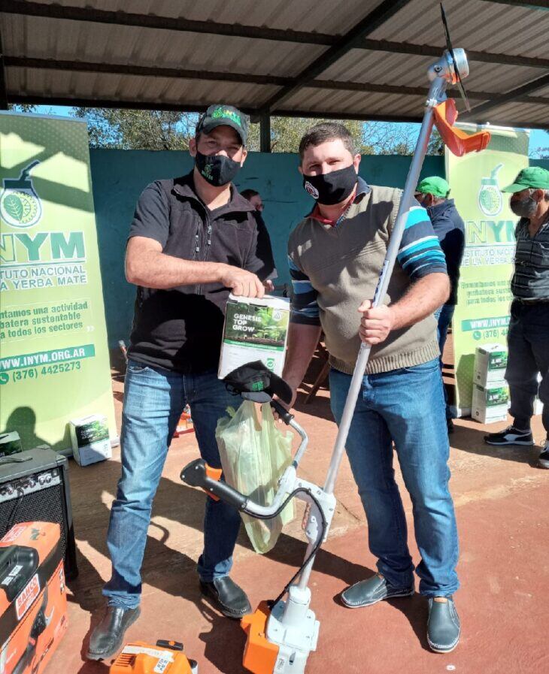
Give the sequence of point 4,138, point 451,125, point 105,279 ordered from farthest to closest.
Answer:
point 105,279, point 4,138, point 451,125

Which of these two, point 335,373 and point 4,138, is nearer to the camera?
point 335,373

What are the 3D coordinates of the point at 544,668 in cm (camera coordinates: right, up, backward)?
(105, -129, -202)

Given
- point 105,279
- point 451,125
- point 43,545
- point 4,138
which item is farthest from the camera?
point 105,279

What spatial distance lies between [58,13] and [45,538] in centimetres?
427

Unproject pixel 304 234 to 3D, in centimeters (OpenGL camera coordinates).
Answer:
(12, 43, -216)

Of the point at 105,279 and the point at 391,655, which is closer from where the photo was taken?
the point at 391,655

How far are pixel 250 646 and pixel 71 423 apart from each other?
256 centimetres

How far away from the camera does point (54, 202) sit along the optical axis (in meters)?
3.77

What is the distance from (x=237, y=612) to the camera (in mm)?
2311

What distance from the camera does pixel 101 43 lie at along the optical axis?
5.17 meters

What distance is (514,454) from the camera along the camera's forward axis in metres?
3.96

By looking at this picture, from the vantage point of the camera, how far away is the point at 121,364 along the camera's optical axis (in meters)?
7.06

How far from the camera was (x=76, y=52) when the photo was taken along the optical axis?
534cm

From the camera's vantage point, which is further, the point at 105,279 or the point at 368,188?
the point at 105,279

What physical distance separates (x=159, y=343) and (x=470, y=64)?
228 inches

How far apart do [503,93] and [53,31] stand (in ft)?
19.4

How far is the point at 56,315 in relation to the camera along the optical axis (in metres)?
3.88

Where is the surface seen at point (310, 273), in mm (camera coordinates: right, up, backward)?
(147, 260, -2135)

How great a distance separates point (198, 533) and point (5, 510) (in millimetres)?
1083

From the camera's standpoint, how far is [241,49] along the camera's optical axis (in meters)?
5.55

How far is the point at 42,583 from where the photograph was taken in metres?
1.94

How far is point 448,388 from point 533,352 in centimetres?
137
